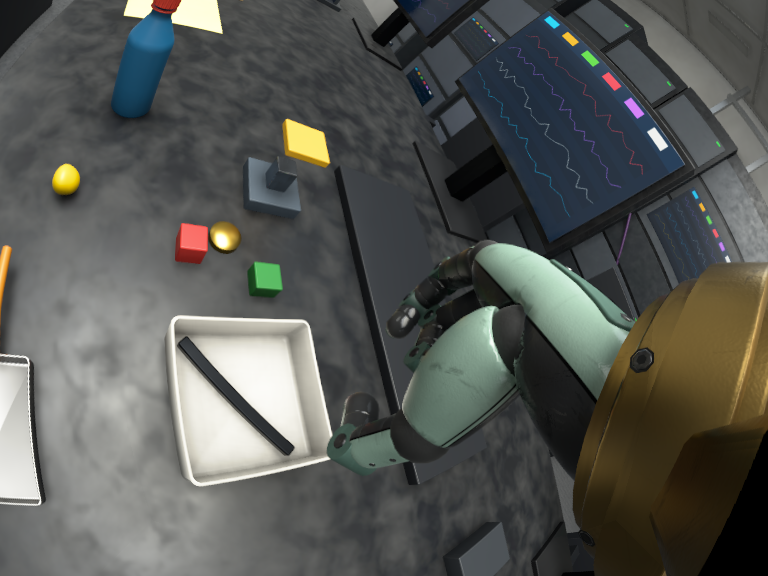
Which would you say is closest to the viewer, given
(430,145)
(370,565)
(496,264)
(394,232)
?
(496,264)

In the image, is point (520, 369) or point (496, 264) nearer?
point (520, 369)

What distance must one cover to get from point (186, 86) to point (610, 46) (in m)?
3.095

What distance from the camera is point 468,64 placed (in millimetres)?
1752

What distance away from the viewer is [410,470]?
36.0cm

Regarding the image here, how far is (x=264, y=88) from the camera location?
489mm

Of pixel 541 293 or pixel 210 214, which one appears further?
pixel 210 214

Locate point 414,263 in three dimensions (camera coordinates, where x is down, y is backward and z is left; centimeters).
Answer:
(-3.8, -52.5, -4.7)

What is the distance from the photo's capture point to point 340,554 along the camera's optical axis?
0.878ft

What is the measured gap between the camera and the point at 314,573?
0.241 m

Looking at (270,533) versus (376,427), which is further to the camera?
(270,533)

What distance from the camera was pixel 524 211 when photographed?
2.361m

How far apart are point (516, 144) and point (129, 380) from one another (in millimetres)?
715

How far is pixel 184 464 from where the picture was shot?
0.197m

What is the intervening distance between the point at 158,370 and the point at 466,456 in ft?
1.272

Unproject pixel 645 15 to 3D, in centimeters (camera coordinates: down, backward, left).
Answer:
(-306.4, -216.5, -294.1)

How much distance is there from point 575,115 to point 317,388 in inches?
24.85

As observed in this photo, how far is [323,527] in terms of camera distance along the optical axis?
0.273 m

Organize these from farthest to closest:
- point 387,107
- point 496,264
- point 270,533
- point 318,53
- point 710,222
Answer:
point 710,222
point 387,107
point 318,53
point 270,533
point 496,264

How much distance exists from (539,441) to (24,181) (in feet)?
2.930

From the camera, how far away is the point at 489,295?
92mm

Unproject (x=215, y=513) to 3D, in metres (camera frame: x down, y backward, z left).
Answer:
(0.187, -0.218, 0.140)

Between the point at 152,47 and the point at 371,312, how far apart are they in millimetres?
403
